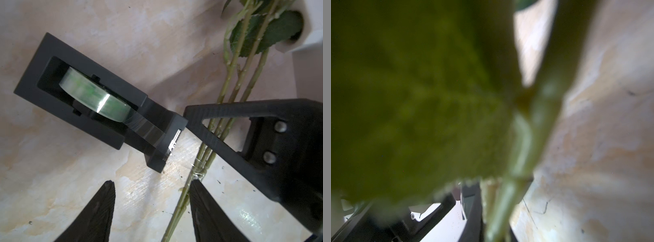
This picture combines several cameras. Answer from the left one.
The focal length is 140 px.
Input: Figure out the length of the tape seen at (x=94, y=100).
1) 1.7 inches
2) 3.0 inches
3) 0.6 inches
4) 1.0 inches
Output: 2
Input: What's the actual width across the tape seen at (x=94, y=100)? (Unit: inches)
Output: 0.5 inches
